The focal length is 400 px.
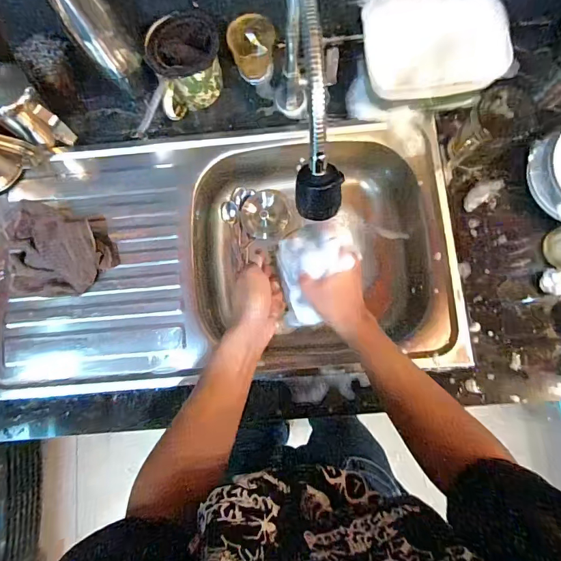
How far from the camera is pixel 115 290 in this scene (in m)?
0.617

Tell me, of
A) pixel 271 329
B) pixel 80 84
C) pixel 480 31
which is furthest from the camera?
pixel 80 84

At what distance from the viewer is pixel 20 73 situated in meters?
0.561

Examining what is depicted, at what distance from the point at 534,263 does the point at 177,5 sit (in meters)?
0.645

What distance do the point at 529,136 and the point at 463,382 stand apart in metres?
0.370

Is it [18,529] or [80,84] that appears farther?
[18,529]

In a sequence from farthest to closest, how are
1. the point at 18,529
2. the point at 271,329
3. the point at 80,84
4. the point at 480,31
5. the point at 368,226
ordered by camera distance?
the point at 18,529 → the point at 368,226 → the point at 80,84 → the point at 480,31 → the point at 271,329

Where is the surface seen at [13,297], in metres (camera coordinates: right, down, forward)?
(-0.413, 0.027, 0.601)

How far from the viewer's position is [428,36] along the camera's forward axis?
55.5cm

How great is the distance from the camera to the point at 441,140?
2.155 ft

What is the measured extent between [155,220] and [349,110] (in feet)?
1.198

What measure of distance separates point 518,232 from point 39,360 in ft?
2.500

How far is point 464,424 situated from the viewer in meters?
0.433

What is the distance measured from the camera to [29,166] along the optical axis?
0.640 meters

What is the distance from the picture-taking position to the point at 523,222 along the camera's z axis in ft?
2.025

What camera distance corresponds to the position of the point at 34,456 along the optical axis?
4.378 feet

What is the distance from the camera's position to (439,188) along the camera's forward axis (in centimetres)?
62.4

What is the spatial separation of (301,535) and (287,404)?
0.770 ft

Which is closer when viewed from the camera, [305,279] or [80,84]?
[305,279]

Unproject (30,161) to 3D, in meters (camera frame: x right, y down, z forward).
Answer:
(-0.416, -0.198, 0.636)

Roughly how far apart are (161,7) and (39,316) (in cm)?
49.5

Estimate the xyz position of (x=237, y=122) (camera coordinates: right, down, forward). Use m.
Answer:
(-0.075, -0.273, 0.674)

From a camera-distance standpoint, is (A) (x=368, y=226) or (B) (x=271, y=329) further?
(A) (x=368, y=226)
